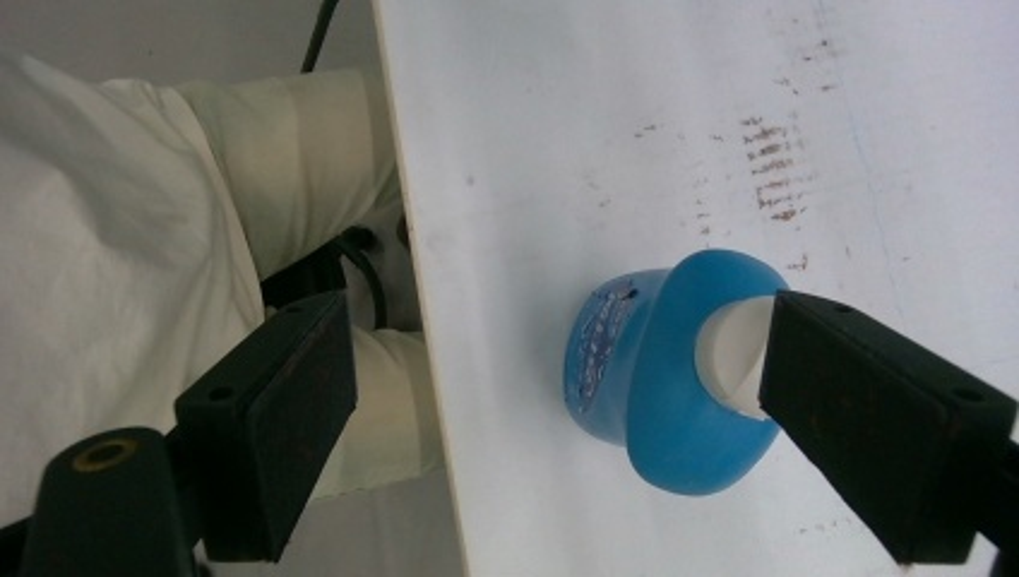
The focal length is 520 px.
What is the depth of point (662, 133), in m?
0.34
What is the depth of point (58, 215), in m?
0.30
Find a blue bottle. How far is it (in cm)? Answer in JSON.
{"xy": [642, 405], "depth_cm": 17.5}
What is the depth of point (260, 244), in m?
0.48
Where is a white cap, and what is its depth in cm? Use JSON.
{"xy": [736, 325], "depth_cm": 13.4}
